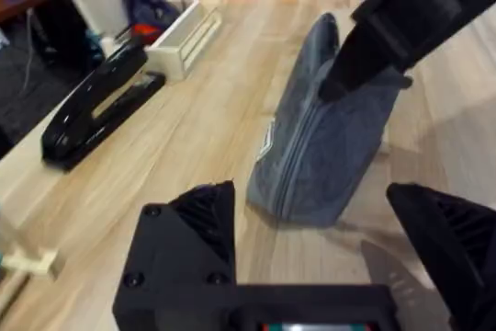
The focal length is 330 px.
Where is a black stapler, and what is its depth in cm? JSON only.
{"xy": [118, 86], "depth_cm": 39.1}
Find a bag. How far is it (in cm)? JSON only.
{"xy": [322, 142], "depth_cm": 24.2}
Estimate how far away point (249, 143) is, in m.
0.354
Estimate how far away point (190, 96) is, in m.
0.429
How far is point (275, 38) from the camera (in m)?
0.525
